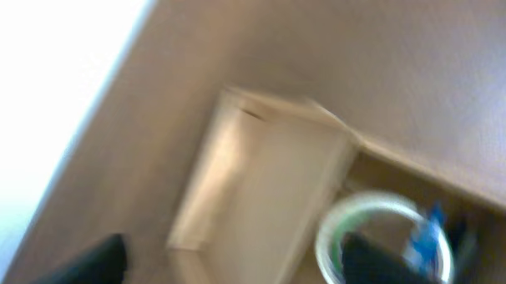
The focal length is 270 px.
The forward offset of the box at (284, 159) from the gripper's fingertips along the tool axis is 15.2 cm.
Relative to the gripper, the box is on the right.
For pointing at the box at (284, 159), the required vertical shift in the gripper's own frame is down.
